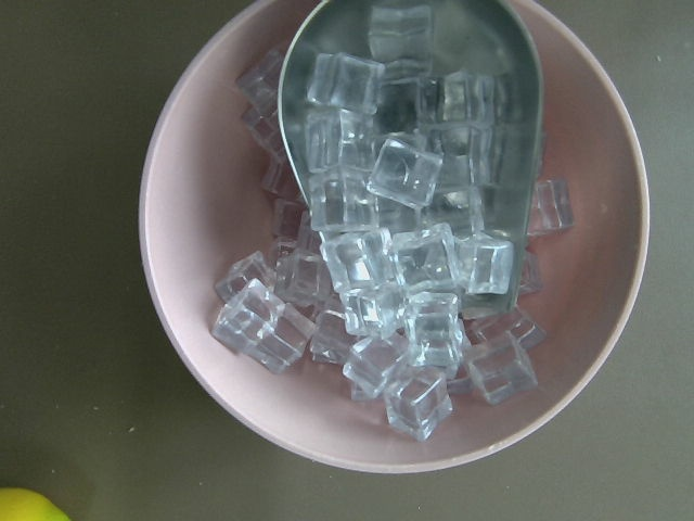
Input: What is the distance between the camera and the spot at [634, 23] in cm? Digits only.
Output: 28.8
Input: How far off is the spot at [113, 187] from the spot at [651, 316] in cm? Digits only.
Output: 32.5
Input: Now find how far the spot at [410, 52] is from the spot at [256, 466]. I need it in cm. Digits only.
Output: 24.3
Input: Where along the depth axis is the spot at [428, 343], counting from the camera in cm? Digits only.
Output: 21.0
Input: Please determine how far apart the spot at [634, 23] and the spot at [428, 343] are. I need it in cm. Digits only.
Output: 23.0
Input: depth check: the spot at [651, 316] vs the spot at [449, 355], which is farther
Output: spot at [651, 316]
